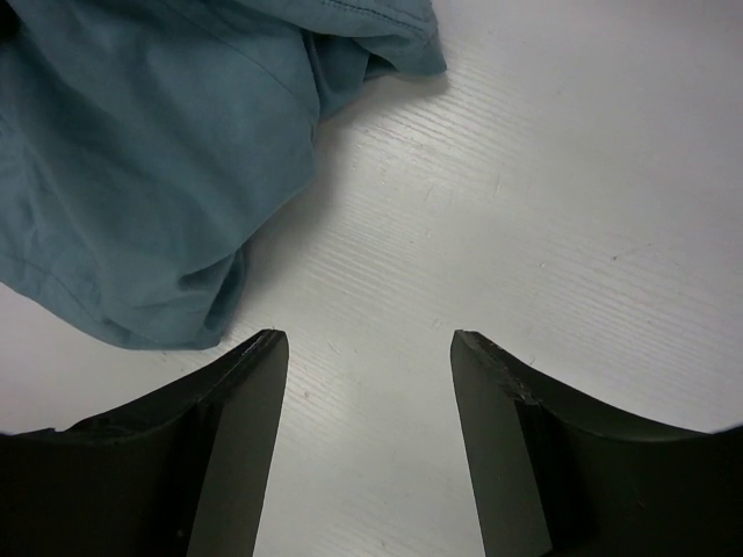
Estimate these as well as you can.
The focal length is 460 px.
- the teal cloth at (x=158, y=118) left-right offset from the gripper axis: 3.8 inches left
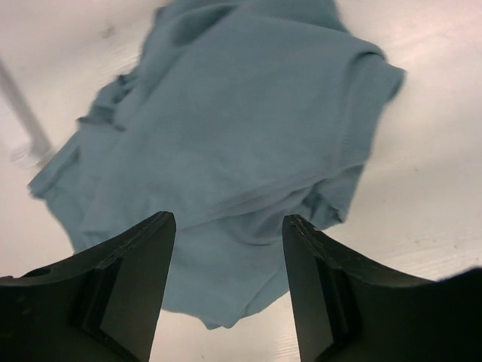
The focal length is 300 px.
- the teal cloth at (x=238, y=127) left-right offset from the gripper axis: 0.2 inches right
